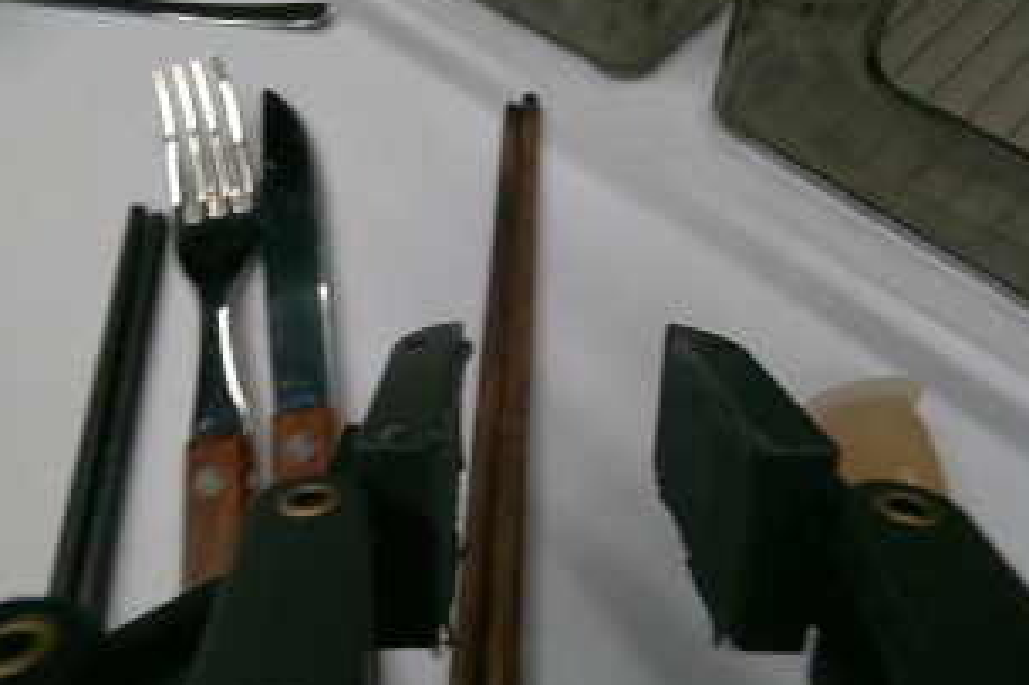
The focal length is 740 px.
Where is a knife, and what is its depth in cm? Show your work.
Location: (298, 291)
Endpoints: (266, 286), (324, 285)
Apparent size = sqrt((324 - 266)**2 + (286 - 285)**2) = 58 px
True size ~ 1.4 cm
Distance = focal length * true size / apparent size = 740 * 1.4 / 58 = 17.9 cm
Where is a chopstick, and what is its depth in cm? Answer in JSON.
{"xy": [102, 453], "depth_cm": 15.4}
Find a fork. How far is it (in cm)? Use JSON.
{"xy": [214, 167], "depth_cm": 19.7}
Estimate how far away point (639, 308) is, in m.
0.161
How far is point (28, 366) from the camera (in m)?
0.171
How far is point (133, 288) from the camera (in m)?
0.177
